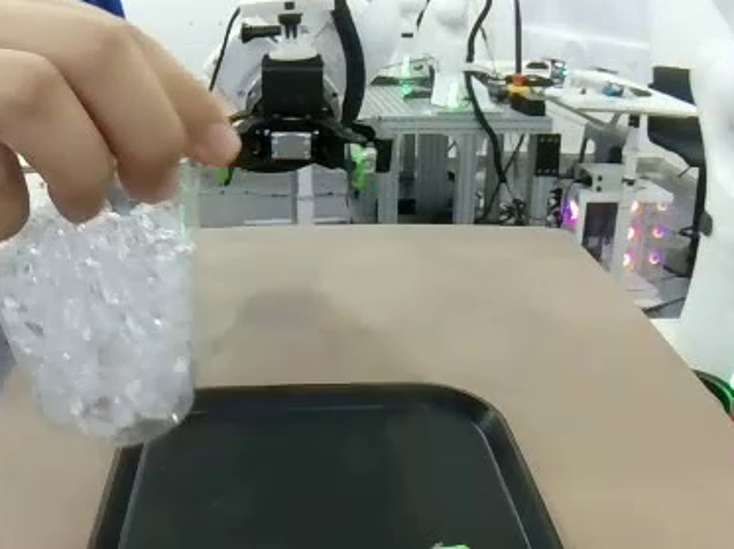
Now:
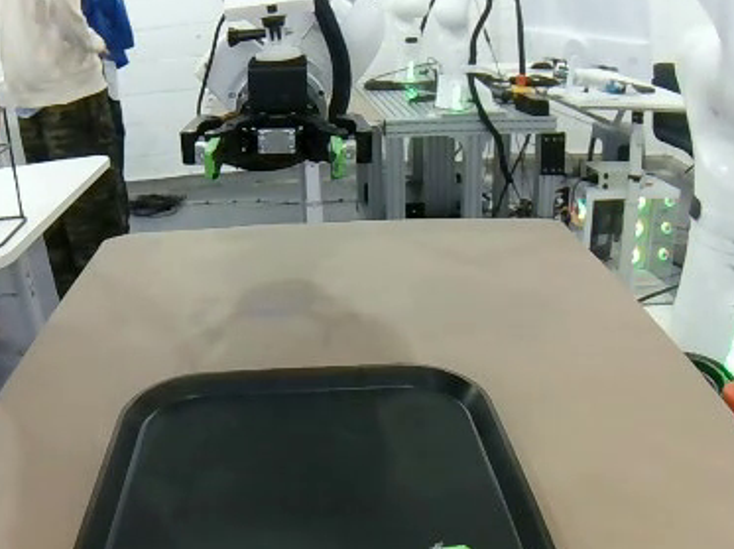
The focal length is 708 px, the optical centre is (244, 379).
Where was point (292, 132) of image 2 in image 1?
[307, 137]
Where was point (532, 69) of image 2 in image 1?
[528, 68]
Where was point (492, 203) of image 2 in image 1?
[484, 202]
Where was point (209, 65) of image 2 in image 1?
[219, 62]
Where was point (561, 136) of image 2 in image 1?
[557, 137]
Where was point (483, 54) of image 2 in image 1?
[480, 51]
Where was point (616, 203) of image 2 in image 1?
[609, 206]
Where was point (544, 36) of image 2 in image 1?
[541, 35]
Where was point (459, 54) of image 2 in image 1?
[457, 51]
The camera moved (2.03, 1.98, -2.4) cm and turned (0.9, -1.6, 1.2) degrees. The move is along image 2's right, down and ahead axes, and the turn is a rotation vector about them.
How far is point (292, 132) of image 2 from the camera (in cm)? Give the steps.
Same point in image 1: (307, 137)
Lens distortion: too large to triangulate
Depth by eye ~ 54.9 cm
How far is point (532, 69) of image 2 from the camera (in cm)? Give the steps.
Same point in image 1: (528, 68)
Lens distortion: too large to triangulate
Depth by eye ~ 246.1 cm
